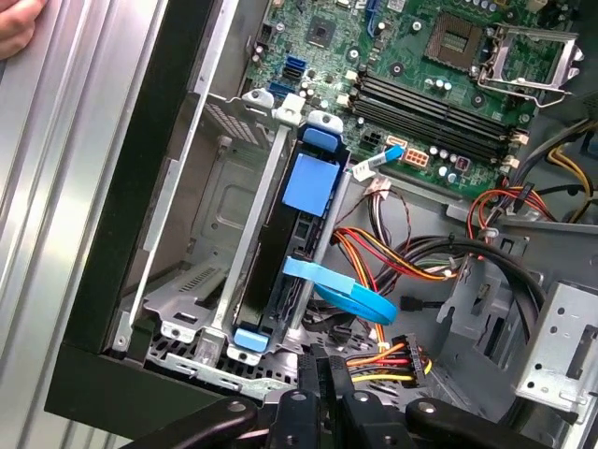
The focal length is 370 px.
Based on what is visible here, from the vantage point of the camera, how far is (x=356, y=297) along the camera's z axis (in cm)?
17.5

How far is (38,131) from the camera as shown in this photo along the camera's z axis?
33.3 cm

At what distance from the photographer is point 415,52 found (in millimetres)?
313

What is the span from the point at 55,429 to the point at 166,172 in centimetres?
33.6

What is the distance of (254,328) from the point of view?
189 mm

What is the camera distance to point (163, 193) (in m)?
0.17

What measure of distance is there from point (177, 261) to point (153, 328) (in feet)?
0.43

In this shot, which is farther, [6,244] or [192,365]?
[6,244]

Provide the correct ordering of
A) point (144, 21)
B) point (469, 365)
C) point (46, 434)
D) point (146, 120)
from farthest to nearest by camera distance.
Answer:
point (46, 434), point (144, 21), point (469, 365), point (146, 120)

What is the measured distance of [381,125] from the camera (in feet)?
1.03

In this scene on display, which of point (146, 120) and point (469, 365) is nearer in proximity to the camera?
point (146, 120)

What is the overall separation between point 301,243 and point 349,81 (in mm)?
186

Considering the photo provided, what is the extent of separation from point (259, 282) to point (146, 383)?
7.0cm

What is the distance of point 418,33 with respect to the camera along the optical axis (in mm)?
312

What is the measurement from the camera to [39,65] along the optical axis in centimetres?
32.8

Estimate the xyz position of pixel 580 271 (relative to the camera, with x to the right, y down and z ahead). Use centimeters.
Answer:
(16.3, 2.4, 21.2)

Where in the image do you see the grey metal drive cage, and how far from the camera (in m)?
(201, 215), 0.334 m

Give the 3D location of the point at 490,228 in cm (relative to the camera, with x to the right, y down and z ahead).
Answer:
(15.2, -0.1, 29.3)
